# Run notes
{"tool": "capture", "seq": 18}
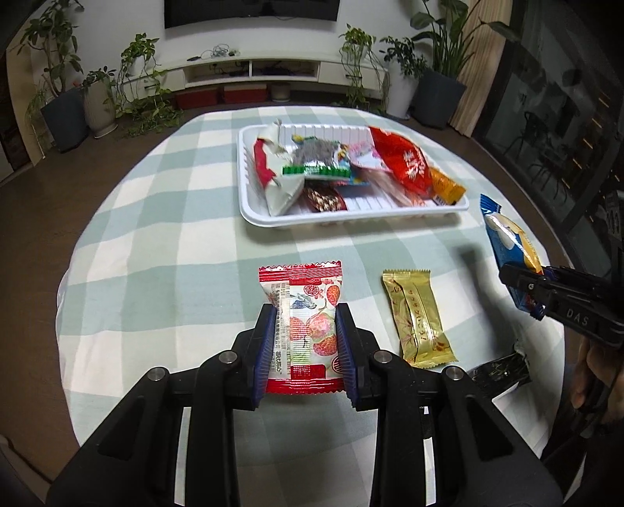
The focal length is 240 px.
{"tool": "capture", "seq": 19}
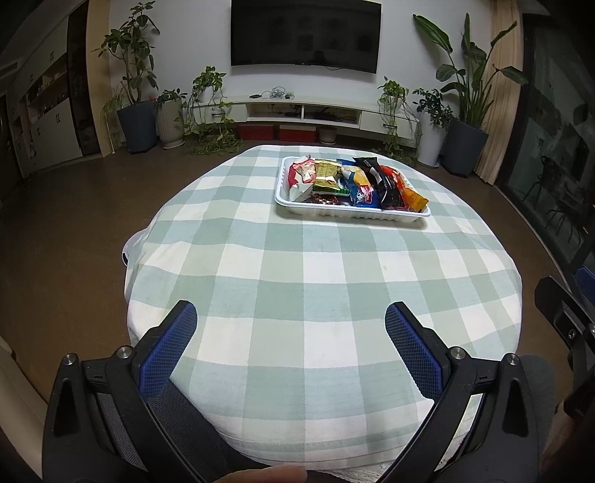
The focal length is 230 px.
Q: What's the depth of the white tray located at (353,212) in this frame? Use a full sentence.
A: The distance from the camera to the white tray located at (353,212) is 14 in.
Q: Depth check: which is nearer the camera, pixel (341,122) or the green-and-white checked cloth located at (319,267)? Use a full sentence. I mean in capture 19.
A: Comparing pixel (341,122) and the green-and-white checked cloth located at (319,267), the smaller distance from the camera belongs to the green-and-white checked cloth located at (319,267).
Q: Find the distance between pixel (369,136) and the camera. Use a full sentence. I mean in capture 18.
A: Pixel (369,136) has a depth from the camera of 14 in.
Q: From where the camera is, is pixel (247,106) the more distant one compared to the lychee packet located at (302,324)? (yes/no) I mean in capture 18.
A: Yes
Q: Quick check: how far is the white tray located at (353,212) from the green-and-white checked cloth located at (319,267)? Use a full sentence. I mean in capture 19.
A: The Euclidean distance from the white tray located at (353,212) to the green-and-white checked cloth located at (319,267) measures 5 in.
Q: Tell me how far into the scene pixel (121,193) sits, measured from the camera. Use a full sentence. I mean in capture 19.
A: Pixel (121,193) sits 54 in from the camera.
